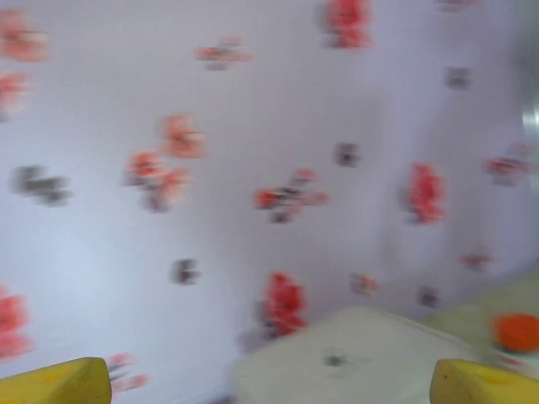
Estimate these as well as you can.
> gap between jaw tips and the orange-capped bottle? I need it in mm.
427 mm
